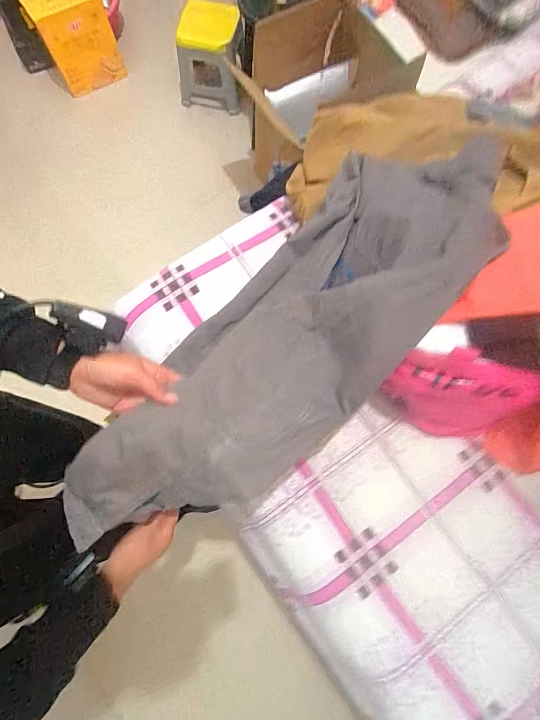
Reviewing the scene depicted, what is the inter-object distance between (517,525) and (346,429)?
358mm

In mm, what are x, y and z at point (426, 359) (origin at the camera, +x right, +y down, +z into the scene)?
(227, -1, 487)

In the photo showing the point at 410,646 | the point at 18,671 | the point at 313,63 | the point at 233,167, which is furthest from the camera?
the point at 233,167

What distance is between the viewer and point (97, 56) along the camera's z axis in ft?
4.599

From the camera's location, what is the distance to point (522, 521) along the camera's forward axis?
0.630 meters

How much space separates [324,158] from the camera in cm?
66.6

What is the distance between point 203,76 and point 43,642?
73.48 inches

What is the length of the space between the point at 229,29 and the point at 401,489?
5.565 feet

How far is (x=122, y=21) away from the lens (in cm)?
181.8

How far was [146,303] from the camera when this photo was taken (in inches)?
26.81

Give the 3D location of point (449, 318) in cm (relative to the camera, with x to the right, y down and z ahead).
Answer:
(25.6, -6.0, 48.0)

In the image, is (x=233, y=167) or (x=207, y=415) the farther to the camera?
(x=233, y=167)

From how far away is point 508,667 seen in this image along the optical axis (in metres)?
0.550

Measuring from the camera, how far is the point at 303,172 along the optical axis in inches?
27.81

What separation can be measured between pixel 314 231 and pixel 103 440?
1.476ft

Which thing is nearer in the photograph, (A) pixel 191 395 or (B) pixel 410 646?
(A) pixel 191 395

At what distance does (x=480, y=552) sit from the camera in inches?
23.24

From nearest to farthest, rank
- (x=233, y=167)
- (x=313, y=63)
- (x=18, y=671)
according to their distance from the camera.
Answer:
(x=18, y=671)
(x=313, y=63)
(x=233, y=167)

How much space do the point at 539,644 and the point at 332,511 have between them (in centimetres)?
39.6

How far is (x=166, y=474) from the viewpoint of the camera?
356 millimetres

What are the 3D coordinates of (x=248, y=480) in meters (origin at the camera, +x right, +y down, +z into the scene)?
(-0.022, 0.126, 0.354)

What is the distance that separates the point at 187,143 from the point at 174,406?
2100mm
